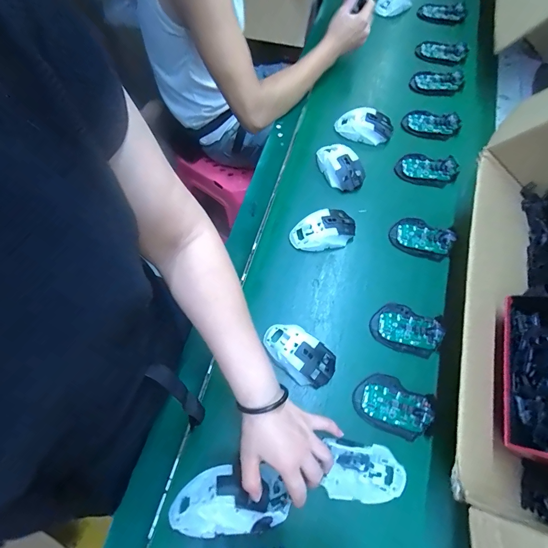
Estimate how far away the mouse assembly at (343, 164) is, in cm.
66.3
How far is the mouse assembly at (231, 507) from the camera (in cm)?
40.6
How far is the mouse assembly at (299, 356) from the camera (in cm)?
50.9
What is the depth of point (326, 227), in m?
0.577
